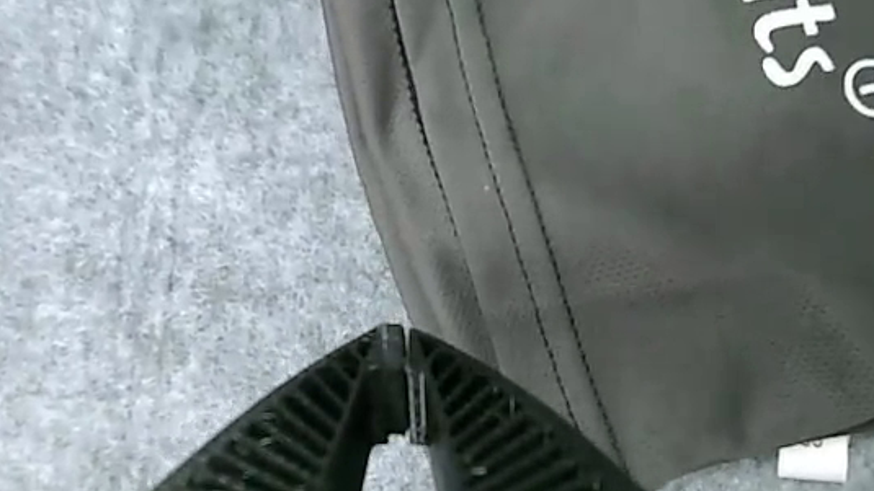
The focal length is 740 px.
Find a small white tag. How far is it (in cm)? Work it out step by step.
Pixel: (817, 457)
Edge pixels: (776, 459), (848, 459)
Apparent span = 848 - 776 = 72 px
Real span: about 1.4 cm
Depth = focal length * real span / apparent span = 740 * 1.4 / 72 = 14.4 cm
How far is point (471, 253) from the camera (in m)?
0.158
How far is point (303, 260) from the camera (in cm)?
16.1
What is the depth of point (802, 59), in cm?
14.8
